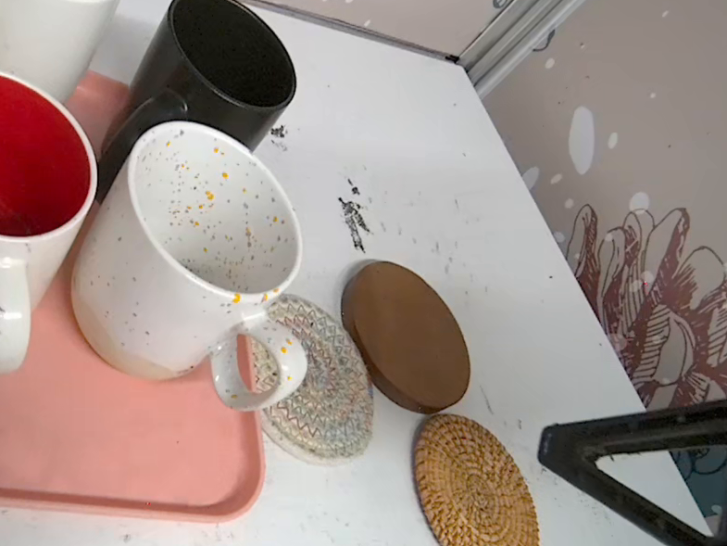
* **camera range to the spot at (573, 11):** 812 millimeters
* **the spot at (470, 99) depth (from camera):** 781 millimeters
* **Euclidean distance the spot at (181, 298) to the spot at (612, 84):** 636 millimeters
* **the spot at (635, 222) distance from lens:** 753 millimeters
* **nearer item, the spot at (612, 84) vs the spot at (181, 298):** the spot at (181, 298)
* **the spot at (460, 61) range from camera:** 856 millimeters
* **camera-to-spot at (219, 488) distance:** 313 millimeters
